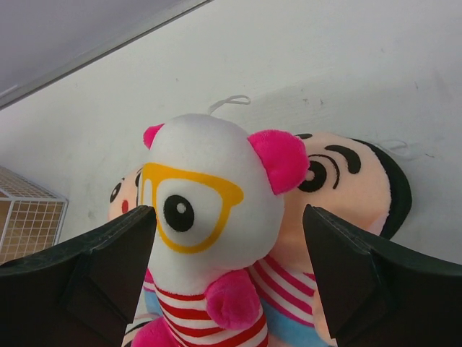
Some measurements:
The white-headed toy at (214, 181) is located 1.5 centimeters from the end effector's fingertips.
